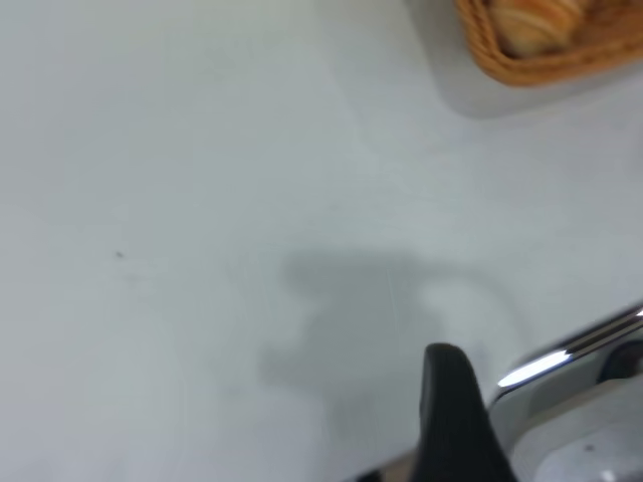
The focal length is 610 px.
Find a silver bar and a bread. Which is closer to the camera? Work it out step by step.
Silver bar: at (565, 346), depth: about 44.6 cm
Bread: at (538, 20), depth: about 39.0 cm
Compare the depths: 39.0 < 44.6
Answer: bread
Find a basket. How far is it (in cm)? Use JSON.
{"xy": [542, 70], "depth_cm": 38.6}
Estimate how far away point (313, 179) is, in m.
0.457
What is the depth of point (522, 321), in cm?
44.8
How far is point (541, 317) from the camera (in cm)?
44.7
